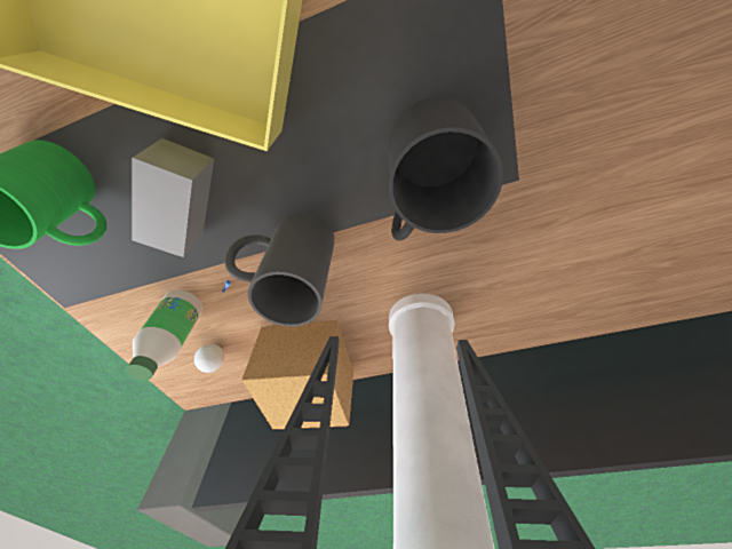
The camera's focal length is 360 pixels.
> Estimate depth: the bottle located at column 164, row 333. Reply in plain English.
The distance between the camera and the bottle located at column 164, row 333 comes out to 44.4 cm.
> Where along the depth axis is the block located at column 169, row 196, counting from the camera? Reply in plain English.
The distance from the camera to the block located at column 169, row 196 is 34.7 cm.
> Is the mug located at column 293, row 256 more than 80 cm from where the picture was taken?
No.
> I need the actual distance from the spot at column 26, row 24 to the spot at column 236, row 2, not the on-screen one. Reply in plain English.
The straight-line distance between the spot at column 26, row 24 and the spot at column 236, row 2 is 18.1 cm.
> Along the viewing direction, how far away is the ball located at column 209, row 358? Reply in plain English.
The ball located at column 209, row 358 lies at roughly 53.9 cm from the camera.
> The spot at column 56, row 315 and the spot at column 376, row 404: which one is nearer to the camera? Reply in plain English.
Comparing the spot at column 56, row 315 and the spot at column 376, row 404, the smaller distance from the camera belongs to the spot at column 376, row 404.
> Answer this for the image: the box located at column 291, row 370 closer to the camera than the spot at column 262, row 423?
Yes.
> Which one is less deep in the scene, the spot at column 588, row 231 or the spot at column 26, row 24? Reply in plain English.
Depth-wise, of the spot at column 588, row 231 and the spot at column 26, row 24, the nearer is the spot at column 26, row 24.
